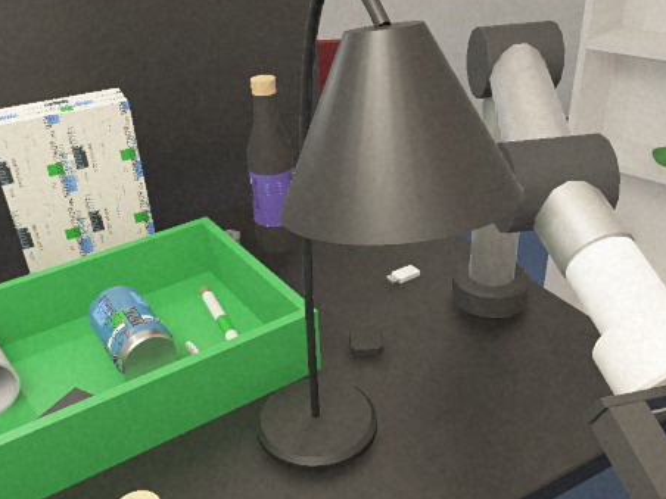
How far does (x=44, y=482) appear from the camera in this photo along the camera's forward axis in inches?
22.57

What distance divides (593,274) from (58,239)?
646 millimetres

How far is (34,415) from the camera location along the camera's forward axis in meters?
0.664

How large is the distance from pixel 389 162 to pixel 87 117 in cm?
57.8

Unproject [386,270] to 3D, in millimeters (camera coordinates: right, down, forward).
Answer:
(69, 27, 879)

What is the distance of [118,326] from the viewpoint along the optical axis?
0.687 metres

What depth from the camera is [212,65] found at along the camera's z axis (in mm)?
1092

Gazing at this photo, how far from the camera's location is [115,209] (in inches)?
33.58

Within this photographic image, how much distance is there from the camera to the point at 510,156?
1.560 feet

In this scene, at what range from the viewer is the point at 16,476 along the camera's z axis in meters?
0.555

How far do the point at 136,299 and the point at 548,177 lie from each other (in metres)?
0.455

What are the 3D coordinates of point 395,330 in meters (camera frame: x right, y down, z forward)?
(0.070, 0.091, 0.768)

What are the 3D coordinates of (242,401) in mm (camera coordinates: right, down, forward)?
(-90, 151, 669)

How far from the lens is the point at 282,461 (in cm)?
59.5

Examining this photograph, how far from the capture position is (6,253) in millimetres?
1048
